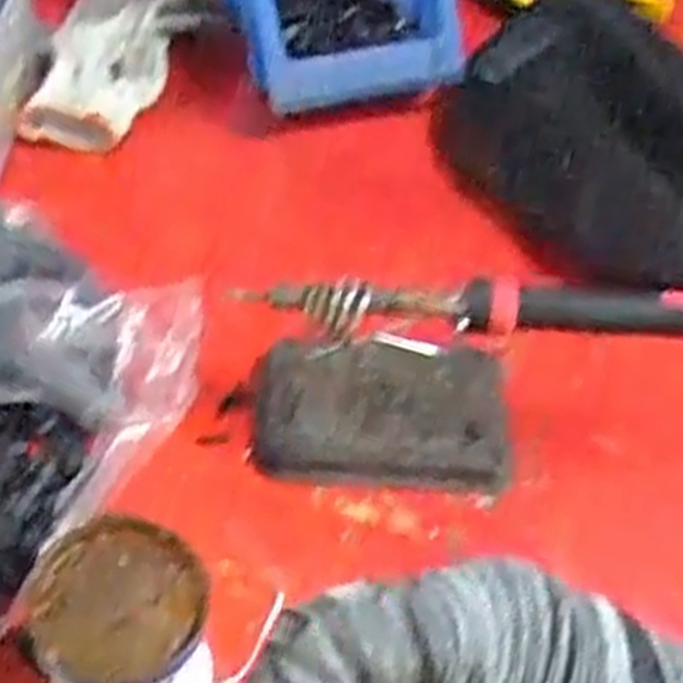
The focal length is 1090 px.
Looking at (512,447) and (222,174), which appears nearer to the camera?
(512,447)

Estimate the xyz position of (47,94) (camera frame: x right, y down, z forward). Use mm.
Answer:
(-189, -158, 685)

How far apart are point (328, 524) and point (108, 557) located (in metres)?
0.128

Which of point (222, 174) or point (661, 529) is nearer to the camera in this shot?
point (661, 529)

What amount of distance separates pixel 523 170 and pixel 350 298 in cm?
22.7

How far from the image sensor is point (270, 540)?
49.4cm

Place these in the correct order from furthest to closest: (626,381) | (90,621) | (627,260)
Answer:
(627,260) > (626,381) > (90,621)

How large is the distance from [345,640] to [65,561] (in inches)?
7.82

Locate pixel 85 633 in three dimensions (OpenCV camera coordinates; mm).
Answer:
(-93, 106, 390)

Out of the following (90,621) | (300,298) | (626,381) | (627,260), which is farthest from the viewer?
(627,260)

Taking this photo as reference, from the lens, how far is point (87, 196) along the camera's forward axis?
663mm

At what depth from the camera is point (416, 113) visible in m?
0.697

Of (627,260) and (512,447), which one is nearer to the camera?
(512,447)

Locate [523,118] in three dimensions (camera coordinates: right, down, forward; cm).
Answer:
(10.5, -13.1, 66.7)

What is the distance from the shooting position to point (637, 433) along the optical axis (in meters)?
0.538

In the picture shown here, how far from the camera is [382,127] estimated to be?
0.687 metres

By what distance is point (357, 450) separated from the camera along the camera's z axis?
52.0cm

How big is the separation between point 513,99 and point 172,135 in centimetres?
20.8

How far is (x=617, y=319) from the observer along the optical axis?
47.5 centimetres

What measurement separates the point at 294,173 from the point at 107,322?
0.747 feet

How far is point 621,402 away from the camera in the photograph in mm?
545

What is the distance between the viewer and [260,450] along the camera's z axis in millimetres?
520

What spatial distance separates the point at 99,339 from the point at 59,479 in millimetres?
72
